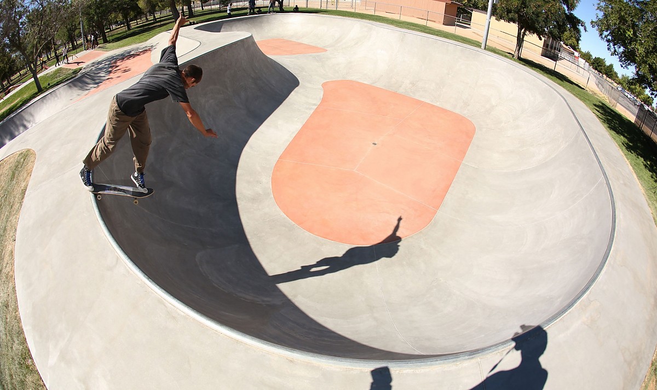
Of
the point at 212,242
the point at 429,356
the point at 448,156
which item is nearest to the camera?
the point at 429,356

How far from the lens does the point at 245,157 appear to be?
10.7 metres

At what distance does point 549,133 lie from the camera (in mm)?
11062

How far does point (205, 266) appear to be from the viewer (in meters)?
6.65

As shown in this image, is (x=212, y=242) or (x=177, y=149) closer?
(x=212, y=242)

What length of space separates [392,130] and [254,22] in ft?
55.0

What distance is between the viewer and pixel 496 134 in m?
12.7

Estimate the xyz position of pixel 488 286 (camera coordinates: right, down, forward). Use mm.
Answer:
(3245, 1870, 6910)

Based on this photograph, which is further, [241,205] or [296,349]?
[241,205]

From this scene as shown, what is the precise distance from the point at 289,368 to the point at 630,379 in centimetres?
411

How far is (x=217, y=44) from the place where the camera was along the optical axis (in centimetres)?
1232

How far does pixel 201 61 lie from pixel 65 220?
7126 mm

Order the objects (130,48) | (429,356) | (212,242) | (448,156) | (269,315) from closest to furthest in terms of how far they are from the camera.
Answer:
1. (429,356)
2. (269,315)
3. (212,242)
4. (448,156)
5. (130,48)

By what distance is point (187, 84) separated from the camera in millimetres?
4699

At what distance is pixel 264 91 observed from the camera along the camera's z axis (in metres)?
13.7

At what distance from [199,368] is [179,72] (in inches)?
148

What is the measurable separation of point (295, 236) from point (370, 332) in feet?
10.6

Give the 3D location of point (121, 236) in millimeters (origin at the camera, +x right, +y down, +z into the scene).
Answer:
(-3267, 658, 5371)

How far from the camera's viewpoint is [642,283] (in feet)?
17.4

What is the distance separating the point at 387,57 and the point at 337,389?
55.2 feet

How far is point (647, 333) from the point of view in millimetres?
4633

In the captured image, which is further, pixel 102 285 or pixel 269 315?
pixel 269 315

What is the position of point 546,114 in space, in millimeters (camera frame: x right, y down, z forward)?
(7629, -2833, 11883)
